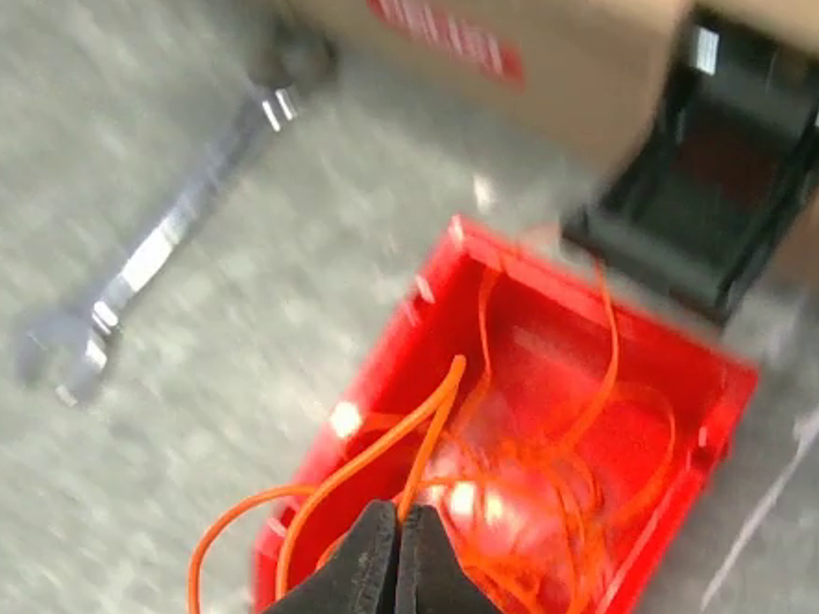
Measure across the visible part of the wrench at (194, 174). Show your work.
Actual span ≈ 20.1 cm
Opposite edges: (60, 360), (296, 35)
Span in the image = sqrt((296 - 60)^2 + (360 - 35)^2) = 402 px
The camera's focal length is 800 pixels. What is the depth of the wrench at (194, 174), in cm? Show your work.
Distance = focal length * actual span / span in the image = 800 * 20.1 / 402 = 40.0 cm
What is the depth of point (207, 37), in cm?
41.7
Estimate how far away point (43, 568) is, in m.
0.38
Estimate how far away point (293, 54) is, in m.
0.40
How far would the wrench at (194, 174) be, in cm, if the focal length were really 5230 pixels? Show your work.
Distance = focal length * actual span / span in the image = 5230 * 20.1 / 402 = 261.5 cm
